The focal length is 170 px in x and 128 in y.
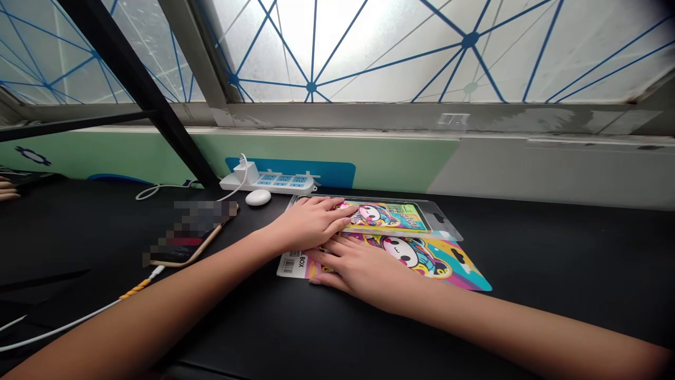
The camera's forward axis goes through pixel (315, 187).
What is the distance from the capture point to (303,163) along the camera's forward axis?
0.427 meters

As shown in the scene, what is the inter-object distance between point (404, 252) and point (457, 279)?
7.2 centimetres

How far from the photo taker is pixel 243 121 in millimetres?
422

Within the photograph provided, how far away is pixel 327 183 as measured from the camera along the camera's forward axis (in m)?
0.458

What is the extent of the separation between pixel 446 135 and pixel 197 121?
63.7cm

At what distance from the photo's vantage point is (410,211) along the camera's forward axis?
31.0cm

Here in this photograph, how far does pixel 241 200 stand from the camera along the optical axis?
0.382 meters

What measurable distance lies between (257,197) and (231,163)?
171 mm

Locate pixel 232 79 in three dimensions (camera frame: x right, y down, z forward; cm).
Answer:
(-18.1, -31.2, 36.1)

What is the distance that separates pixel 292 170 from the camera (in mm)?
448

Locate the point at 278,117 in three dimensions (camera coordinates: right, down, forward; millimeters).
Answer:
(-90, -232, 408)

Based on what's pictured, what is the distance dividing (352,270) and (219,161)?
459 millimetres

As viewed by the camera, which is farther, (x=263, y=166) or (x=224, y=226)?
(x=263, y=166)

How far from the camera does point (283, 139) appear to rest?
15.46 inches

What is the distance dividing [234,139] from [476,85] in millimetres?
507

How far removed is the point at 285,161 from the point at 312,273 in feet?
1.073

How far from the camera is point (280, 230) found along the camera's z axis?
0.227 metres

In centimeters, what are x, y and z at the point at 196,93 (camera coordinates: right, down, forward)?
(-31.2, -33.1, 43.7)

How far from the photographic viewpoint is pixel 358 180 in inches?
16.98
